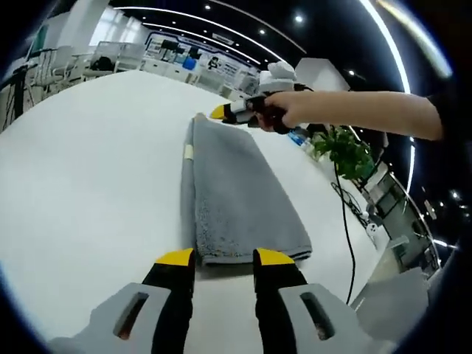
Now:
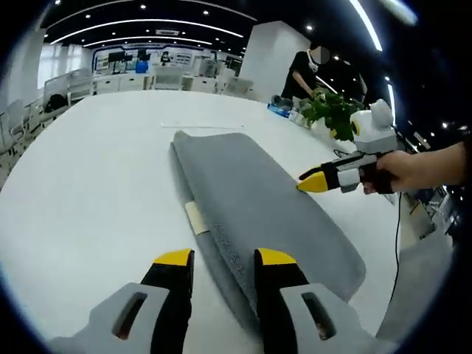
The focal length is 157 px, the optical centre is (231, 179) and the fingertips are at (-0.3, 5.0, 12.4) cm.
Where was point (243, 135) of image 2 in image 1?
[249, 134]
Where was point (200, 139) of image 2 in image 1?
[214, 124]
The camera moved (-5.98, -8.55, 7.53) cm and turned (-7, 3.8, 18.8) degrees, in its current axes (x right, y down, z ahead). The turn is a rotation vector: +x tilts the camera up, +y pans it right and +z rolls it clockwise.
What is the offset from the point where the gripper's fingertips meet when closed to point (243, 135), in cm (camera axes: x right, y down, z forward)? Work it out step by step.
Match in image 1: (249, 134)
Lens distortion: small
Without the rotation = (249, 134) rotated by (7, -3.8, -18.8) degrees = (220, 111)
Shift in y = 111 - 135 = -24 px
Pixels from centre = 111 - 179 = -68 px
Depth = (focal length * move down - pixels from centre * move ahead) / shift = (157 * (-8.55) - (-68) * 7.53) / (-24) = (-1342.35 - (-512.04)) / (-24) = -830.31 / (-24) = 34.6 cm
Right of the camera: about 2.6 cm
Down from the camera: about -10.0 cm
From the fingertips = (right, down, depth) - fingertips = (2.6, -10.0, 34.6) - (-0.3, 5.0, 12.4) = (2.9, -15.0, 22.2) cm
Is that point where the fingertips would close? no
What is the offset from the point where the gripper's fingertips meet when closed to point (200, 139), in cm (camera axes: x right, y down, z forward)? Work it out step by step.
Match in image 1: (214, 124)
Lens distortion: too large to triangulate
Estimated depth: about 26.1 cm
Right of the camera: about -5.4 cm
Down from the camera: about -6.8 cm
From the fingertips = (right, down, depth) - fingertips = (-5.4, -6.8, 26.1) - (-0.3, 5.0, 12.4) = (-5.1, -11.8, 13.7) cm
Is that point where the fingertips would close? no
